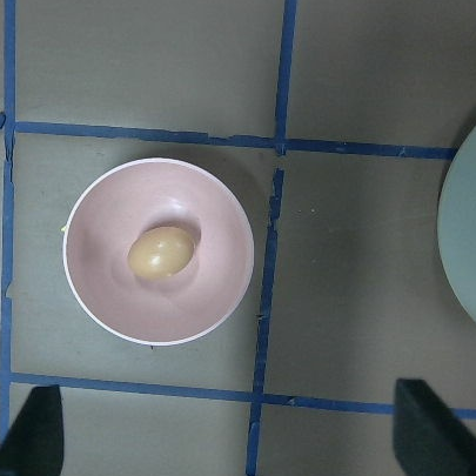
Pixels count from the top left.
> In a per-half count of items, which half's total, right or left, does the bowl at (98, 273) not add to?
right
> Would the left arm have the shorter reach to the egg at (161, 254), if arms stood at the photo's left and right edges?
yes
